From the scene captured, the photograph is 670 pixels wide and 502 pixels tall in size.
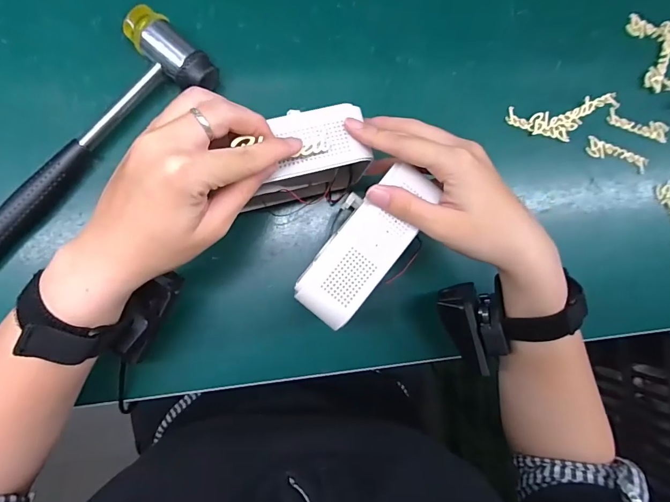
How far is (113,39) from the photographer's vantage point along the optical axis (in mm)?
343

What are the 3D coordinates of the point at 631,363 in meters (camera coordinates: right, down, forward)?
(0.352, 0.134, 0.471)

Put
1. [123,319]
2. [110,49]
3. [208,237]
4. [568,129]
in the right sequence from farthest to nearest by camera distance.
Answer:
[568,129], [110,49], [123,319], [208,237]

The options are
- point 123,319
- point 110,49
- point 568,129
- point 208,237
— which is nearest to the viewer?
point 208,237

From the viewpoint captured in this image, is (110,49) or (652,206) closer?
(110,49)

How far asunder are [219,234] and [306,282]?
0.066 m

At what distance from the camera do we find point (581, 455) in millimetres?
305

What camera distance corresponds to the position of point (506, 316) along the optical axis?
0.963 ft

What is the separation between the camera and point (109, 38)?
344 mm

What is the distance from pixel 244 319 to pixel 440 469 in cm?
20.2

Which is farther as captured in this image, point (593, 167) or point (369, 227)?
point (593, 167)

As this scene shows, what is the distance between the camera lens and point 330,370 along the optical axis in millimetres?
363

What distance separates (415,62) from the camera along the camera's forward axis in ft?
1.228

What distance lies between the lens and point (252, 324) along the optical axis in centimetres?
36.0

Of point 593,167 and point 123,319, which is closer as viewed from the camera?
point 123,319

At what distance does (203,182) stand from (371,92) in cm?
22.9

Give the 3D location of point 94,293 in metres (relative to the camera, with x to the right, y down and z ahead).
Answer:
(-0.135, 0.024, 0.223)

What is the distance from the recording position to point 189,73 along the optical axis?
1.060ft

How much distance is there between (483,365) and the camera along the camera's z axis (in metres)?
0.304

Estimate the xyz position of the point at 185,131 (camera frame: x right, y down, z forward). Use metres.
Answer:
(-0.080, -0.064, 0.213)

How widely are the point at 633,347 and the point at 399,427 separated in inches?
13.78

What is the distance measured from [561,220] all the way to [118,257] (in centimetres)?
38.4

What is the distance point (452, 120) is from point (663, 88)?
227 millimetres
